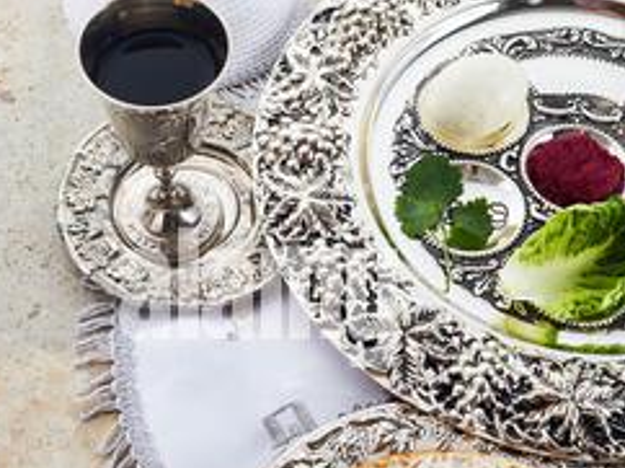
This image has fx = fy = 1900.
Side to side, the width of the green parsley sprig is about 1.7 inches.
